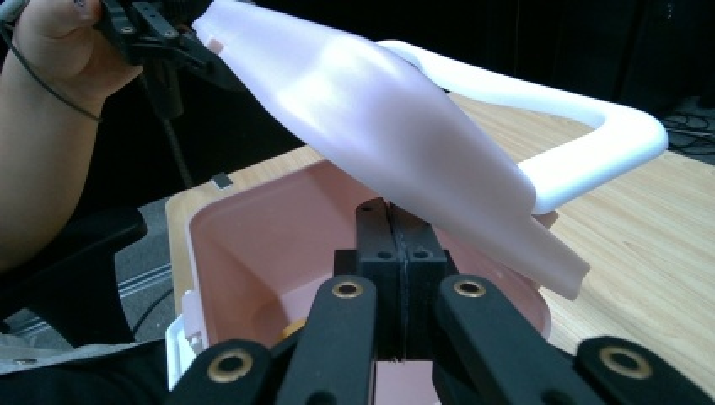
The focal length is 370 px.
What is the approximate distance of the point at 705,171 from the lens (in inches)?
16.39

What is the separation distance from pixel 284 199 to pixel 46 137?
8.32 inches

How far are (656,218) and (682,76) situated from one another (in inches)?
70.60

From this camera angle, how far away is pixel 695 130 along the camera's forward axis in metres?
1.57

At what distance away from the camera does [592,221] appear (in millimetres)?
381

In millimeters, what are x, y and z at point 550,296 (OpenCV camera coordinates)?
(170, 82, 319)

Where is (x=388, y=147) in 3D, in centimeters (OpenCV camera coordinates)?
(0.7, -1.2, 7.8)

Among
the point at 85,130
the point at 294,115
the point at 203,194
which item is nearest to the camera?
the point at 294,115

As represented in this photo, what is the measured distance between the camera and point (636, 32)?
4.211ft

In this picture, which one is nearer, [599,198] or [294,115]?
[294,115]

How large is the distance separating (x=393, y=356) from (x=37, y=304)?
1.486 feet

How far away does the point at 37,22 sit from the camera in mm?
245

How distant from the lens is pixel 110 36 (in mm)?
229

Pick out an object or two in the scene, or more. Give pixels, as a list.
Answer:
- white handle (594, 137)

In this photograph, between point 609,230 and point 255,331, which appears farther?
point 609,230

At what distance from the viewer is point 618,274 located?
32.6cm

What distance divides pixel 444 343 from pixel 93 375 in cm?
38.2

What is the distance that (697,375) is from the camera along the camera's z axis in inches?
9.92
